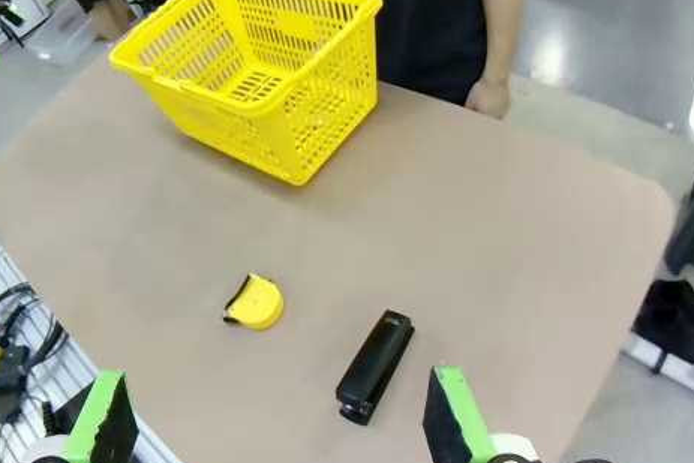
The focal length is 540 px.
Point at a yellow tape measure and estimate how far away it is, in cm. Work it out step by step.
Location: (254, 301)
Edge pixels: (234, 294), (282, 316)
Apparent span = √((282 − 234)² + (316 − 294)²) = 53 px
Physical span ≈ 6.3 cm
Distance = focal length × physical span ÷ apparent span = 540 × 6.3 ÷ 53 = 64.2 cm
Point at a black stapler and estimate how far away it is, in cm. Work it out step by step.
Location: (375, 366)
Edge pixels: (346, 418), (398, 313)
Apparent span = √((398 − 346)² + (418 − 313)²) = 117 px
Physical span ≈ 12.0 cm
Distance = focal length × physical span ÷ apparent span = 540 × 12.0 ÷ 117 = 55.4 cm
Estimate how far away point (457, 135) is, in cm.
70.4
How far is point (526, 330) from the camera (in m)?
0.518
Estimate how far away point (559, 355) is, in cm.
48.9
